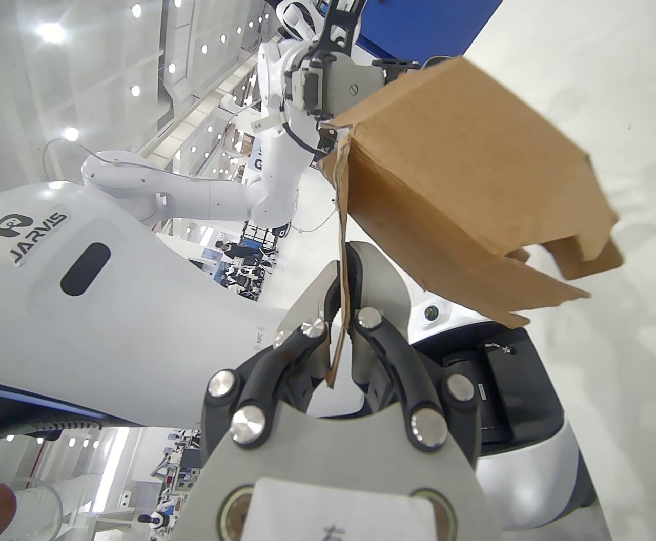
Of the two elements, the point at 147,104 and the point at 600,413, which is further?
the point at 147,104

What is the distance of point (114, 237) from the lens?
0.940 ft

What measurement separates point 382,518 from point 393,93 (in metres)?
0.14

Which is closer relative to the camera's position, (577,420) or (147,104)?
(577,420)

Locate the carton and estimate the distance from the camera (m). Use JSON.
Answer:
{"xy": [461, 169], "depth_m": 0.092}

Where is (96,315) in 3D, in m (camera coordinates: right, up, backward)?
(-0.248, -0.054, -0.242)

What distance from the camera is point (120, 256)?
0.931ft

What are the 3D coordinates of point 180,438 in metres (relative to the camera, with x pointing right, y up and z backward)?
(-2.636, -3.024, -4.067)

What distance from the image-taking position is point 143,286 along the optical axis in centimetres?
29.5

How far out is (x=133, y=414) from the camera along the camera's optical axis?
0.27 meters

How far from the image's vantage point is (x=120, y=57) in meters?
3.58

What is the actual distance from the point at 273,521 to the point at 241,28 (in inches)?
333.81

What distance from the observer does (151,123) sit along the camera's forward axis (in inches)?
190.66

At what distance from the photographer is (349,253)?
0.12 m

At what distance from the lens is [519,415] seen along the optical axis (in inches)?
21.68

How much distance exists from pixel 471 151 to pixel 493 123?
2.1cm

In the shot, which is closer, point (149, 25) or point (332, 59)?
point (332, 59)

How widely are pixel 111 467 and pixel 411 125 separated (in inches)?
247.88
